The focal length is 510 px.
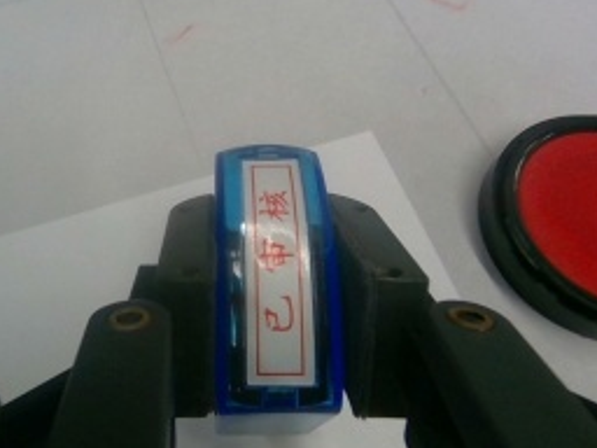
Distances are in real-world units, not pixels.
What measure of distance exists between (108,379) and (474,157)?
15.0 centimetres

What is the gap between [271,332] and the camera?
0.255 feet

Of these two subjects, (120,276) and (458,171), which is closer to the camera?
(120,276)

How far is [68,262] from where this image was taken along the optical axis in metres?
0.146

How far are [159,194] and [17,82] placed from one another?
0.072 m

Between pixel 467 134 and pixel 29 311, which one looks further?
pixel 467 134

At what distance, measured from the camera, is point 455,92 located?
188 millimetres

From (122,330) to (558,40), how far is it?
20.0 centimetres

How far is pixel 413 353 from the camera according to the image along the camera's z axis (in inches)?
2.98

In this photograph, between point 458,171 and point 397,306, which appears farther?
point 458,171

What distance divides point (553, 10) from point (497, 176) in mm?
91

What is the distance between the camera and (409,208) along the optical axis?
16.6 cm

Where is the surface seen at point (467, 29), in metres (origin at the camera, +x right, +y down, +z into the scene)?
(0.063, -0.074, 0.200)

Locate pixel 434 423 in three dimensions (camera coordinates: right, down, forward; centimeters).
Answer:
(1.7, 2.6, 7.0)

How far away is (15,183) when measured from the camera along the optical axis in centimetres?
15.4

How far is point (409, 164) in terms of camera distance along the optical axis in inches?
6.81

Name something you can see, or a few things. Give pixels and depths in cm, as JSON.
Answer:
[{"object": "blue stamp", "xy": [278, 281], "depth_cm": 8.0}]

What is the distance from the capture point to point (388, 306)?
76 millimetres
